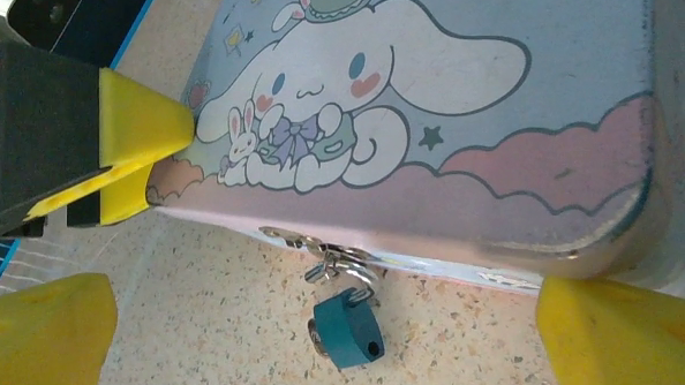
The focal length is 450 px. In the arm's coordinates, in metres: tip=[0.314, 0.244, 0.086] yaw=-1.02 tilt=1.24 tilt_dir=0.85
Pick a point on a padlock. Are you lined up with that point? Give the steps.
Padlock: pixel (346, 333)
Spot straight below the gripper: (489, 354)
Gap right in the image ≈ -0.040 m
Gap up in the image ≈ 0.009 m
Image right, in the arm's axes = (cos(yaw), sin(yaw)) = (cos(-1.02), sin(-1.02)) = (0.523, -0.852)
Image up, in the arm's axes = (-sin(yaw), cos(yaw)) = (0.852, 0.523)
Move = gap right × image right + gap up × image up = -0.040 × (0.523, -0.852) + 0.009 × (0.852, 0.523) = (-0.013, 0.039) m
New position = tip + move = (0.314, 0.244) + (-0.013, 0.039) = (0.301, 0.283) m
Length of the move = √((-0.013)² + 0.039²) = 0.041 m
Lined up (within 0.02 m)? 0.041 ≥ 0.02, so no
